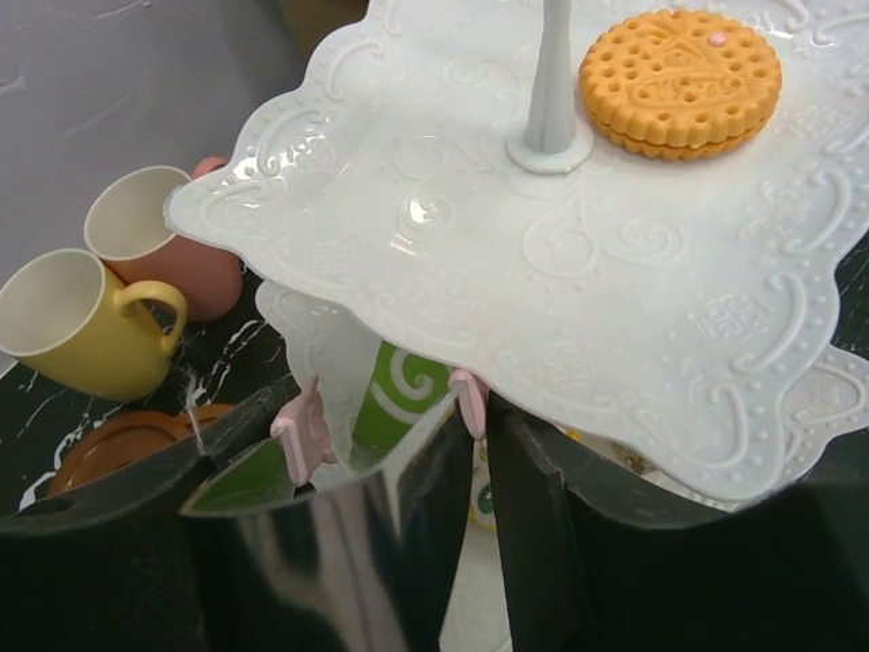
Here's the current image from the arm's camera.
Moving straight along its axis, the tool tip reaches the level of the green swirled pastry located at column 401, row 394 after 4 cm.
